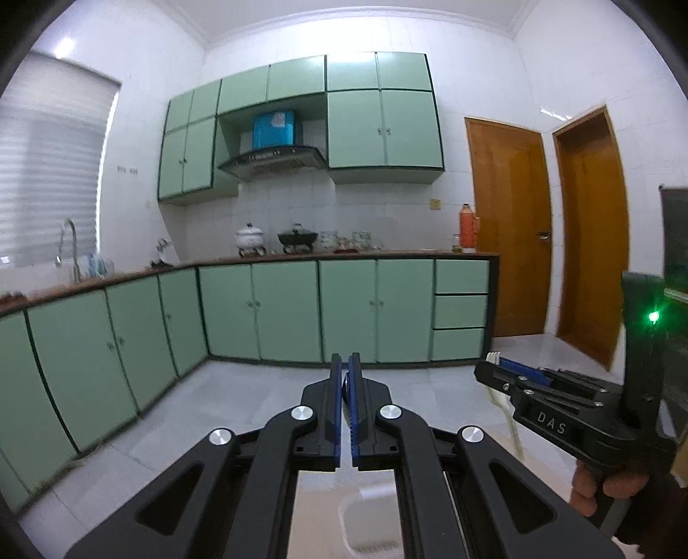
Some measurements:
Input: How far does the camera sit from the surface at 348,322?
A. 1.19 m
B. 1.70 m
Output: B
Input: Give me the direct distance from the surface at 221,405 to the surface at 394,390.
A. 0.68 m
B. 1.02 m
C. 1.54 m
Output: B
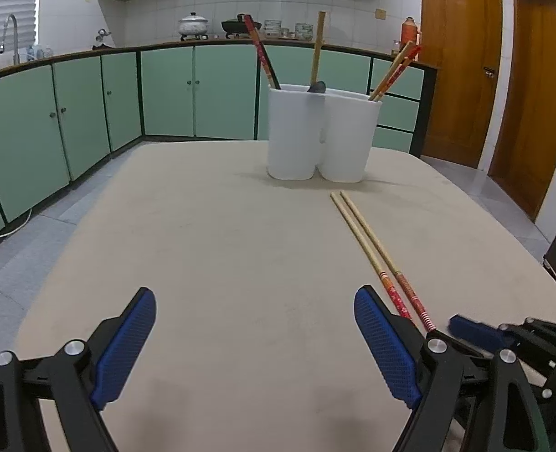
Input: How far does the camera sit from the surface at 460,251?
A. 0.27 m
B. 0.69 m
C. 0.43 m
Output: A
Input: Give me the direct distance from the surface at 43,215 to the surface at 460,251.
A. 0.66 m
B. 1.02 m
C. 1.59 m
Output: C
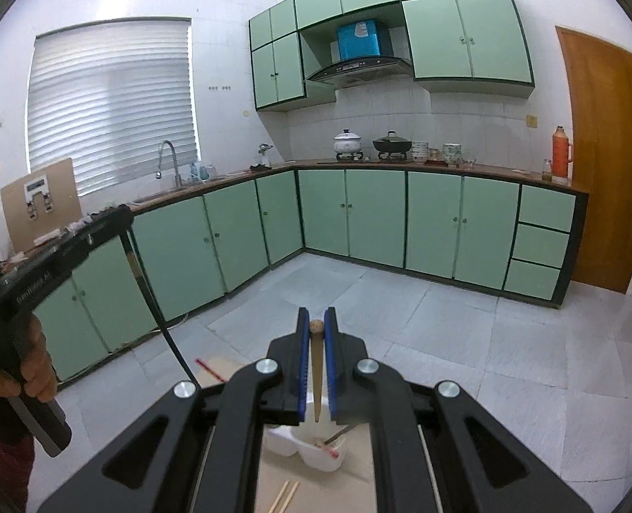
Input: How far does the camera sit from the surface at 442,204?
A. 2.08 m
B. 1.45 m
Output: B
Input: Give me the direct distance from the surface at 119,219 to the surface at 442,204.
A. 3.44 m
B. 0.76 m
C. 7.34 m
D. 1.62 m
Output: D
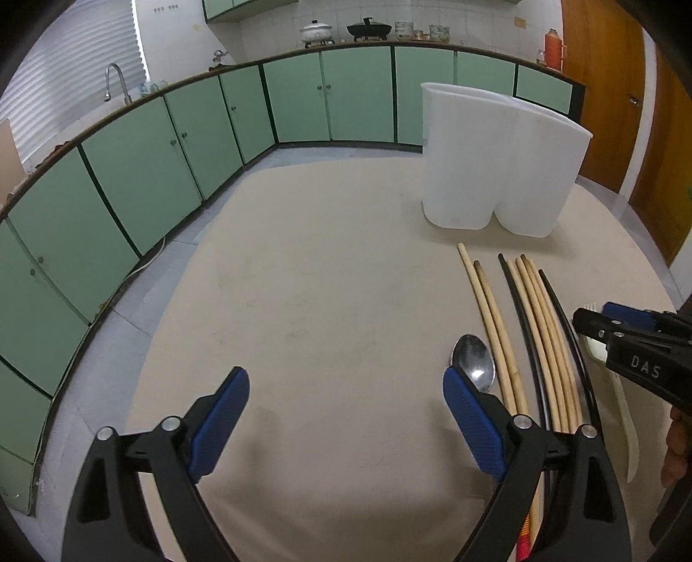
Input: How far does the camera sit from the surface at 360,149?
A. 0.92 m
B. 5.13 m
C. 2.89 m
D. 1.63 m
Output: D
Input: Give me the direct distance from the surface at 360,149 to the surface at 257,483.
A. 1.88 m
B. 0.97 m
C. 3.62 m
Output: A
